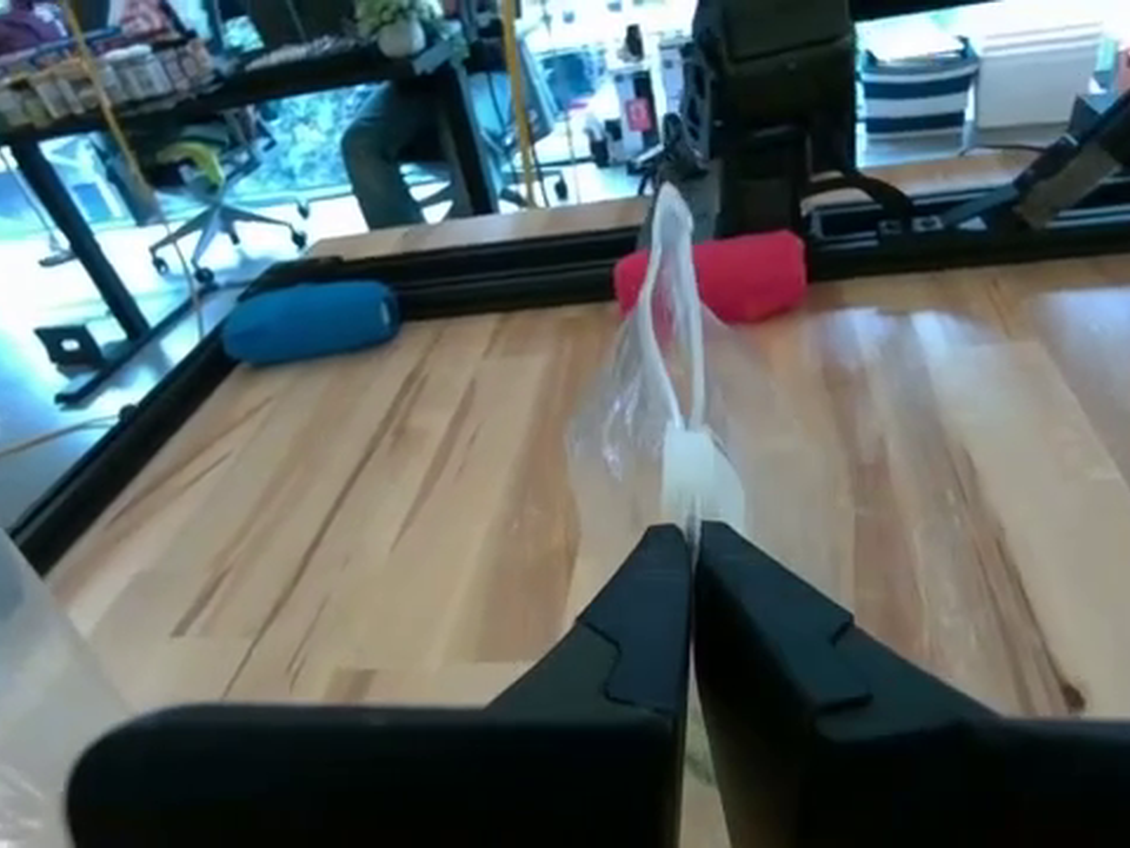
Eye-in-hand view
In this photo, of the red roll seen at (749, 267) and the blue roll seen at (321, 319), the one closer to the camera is the red roll.
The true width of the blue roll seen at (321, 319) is 4.9 centimetres.
